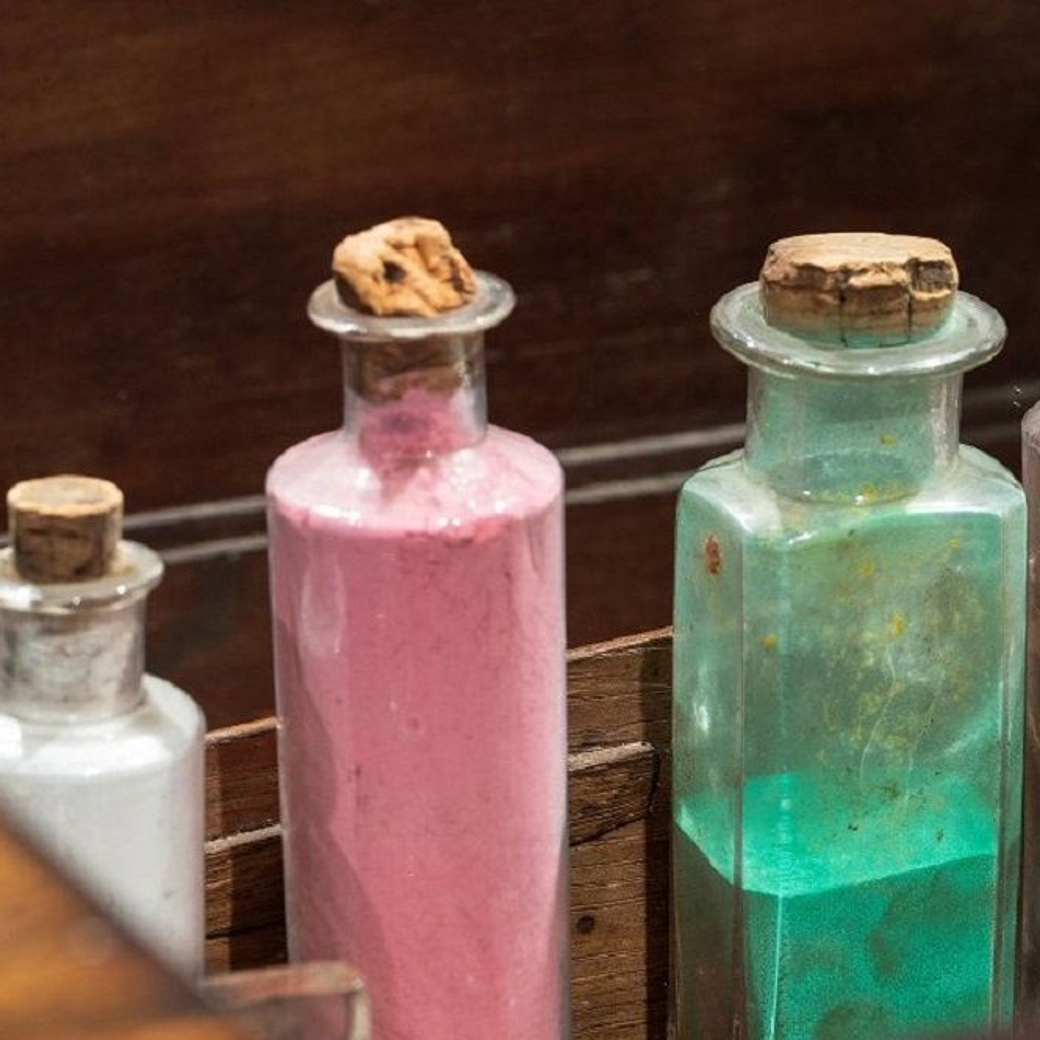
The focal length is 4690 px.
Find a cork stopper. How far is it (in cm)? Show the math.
Pixel: (857, 285)
Endpoints: (760, 285), (957, 285)
Size in the image = 957 - 760 = 197 px
True size: about 2.1 cm
Depth = focal length * true size / size in the image = 4690 * 2.1 / 197 = 50.0 cm
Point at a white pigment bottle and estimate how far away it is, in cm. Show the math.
Pixel: (86, 717)
Endpoints: (27, 480), (180, 971)
Size in the image = sqrt((180 - 27)^2 + (971 - 480)^2) = 514 px
True size: about 5.3 cm
Depth = focal length * true size / size in the image = 4690 * 5.3 / 514 = 48.4 cm
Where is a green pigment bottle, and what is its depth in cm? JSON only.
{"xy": [843, 679], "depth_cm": 51.8}
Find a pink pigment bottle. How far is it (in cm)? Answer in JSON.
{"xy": [429, 690], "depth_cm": 49.8}
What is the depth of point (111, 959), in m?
0.39
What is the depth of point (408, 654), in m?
0.50
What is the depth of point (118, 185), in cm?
74.3
